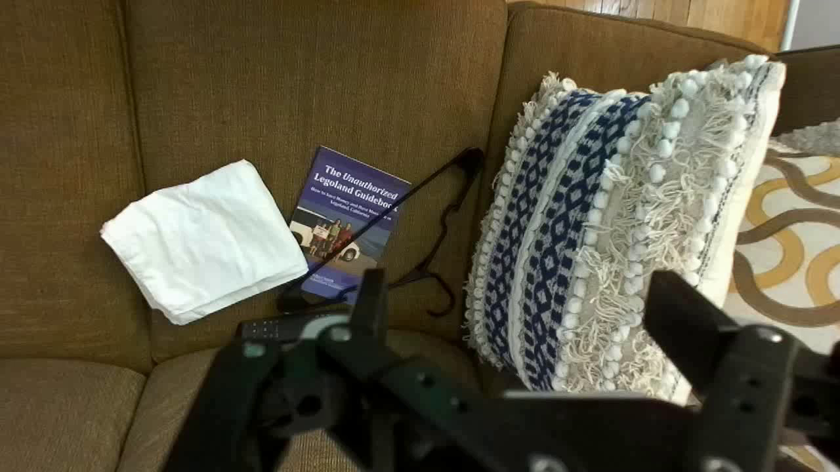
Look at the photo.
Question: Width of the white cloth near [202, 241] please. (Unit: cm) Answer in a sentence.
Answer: The real-world width of the white cloth near [202, 241] is close to 22.5 cm.

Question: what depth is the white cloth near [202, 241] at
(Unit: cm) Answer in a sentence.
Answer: Measured from the camera, the white cloth near [202, 241] is 71.6 cm away.

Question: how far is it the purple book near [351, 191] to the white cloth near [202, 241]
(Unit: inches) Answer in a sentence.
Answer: The distance from the purple book near [351, 191] to the white cloth near [202, 241] is 9.2 in.

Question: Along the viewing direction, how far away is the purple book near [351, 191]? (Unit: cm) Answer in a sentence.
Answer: The purple book near [351, 191] appears at a camera distance of 76.5 cm.

